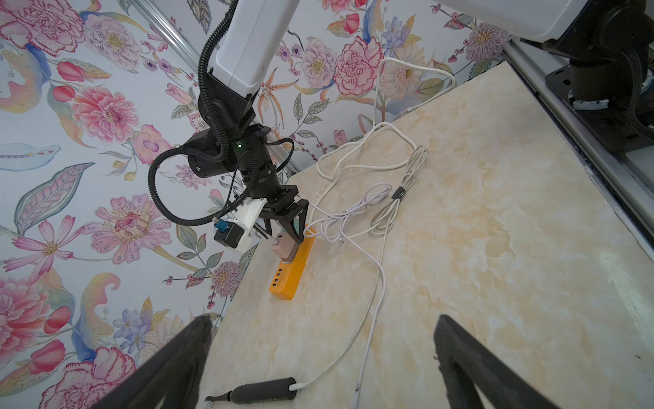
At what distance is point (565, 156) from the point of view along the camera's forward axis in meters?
0.297

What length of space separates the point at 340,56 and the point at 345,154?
26.1 centimetres

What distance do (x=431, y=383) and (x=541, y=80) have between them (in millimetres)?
481

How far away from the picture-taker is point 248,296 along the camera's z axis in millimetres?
569

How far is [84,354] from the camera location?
16.29 inches

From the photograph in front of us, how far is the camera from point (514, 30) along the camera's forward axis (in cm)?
25.9

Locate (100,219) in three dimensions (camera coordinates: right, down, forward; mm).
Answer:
(-470, 39, 483)

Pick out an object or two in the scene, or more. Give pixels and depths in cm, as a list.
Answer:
- pink adapter (283, 248): 46.4 cm
- black electric toothbrush (263, 389): 34.5 cm

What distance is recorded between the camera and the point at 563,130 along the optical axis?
32.5 cm

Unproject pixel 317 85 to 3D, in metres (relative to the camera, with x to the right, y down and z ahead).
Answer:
(-0.020, -0.335, 0.720)

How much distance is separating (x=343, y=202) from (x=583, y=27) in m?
0.429

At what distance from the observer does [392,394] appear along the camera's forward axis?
0.259 metres

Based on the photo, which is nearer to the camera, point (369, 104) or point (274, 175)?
point (274, 175)

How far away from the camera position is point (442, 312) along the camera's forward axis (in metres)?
0.277

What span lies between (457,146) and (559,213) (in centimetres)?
20.2

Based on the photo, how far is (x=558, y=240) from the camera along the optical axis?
248 mm

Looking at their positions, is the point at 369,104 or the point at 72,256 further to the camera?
the point at 369,104

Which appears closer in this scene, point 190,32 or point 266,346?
point 266,346
